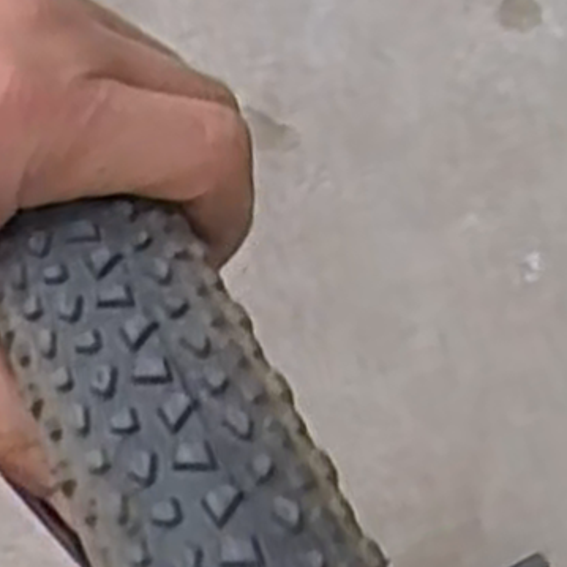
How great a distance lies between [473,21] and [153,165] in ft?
4.151

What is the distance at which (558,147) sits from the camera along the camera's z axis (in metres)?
1.401

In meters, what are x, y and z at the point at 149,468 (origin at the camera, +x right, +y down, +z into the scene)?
(-0.023, 0.031, 0.221)

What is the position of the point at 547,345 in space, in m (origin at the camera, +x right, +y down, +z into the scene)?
(0.271, 0.063, 1.301)

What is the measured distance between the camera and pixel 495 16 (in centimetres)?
146.6

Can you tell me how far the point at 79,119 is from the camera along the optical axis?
24.5cm

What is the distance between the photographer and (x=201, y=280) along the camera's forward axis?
0.251 m

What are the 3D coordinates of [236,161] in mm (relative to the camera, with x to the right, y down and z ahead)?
(-10, -25, 263)

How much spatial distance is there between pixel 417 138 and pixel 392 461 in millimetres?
382

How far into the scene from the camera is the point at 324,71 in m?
1.433

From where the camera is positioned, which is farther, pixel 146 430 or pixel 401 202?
pixel 401 202

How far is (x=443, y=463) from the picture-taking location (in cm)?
123.4

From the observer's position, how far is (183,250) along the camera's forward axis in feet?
0.833

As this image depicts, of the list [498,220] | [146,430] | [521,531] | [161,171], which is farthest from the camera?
[498,220]

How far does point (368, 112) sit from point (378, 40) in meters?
0.097

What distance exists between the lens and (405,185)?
138.3cm

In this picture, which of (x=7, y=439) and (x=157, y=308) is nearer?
(x=157, y=308)

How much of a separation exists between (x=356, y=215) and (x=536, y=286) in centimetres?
20.4

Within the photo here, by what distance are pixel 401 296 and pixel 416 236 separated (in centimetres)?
7.9

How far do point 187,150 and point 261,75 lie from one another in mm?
1188

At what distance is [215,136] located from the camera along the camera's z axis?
0.842 ft

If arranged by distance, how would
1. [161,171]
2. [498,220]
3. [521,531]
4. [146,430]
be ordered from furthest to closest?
[498,220]
[521,531]
[161,171]
[146,430]

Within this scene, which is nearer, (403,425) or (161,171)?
(161,171)
